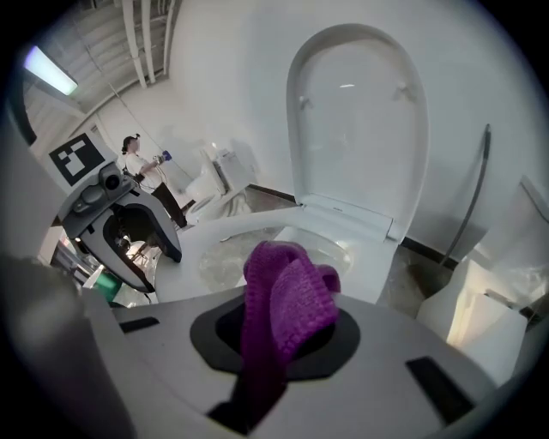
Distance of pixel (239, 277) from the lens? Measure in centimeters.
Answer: Approximately 94.9 cm
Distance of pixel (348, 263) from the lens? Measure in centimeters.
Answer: Approximately 33.8 cm
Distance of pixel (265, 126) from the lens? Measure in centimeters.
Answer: Approximately 92.1 cm
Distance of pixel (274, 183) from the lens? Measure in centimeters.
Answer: Approximately 141.5 cm
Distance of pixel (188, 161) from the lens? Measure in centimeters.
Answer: Approximately 217.7 cm
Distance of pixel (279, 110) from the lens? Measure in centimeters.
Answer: Approximately 72.7 cm
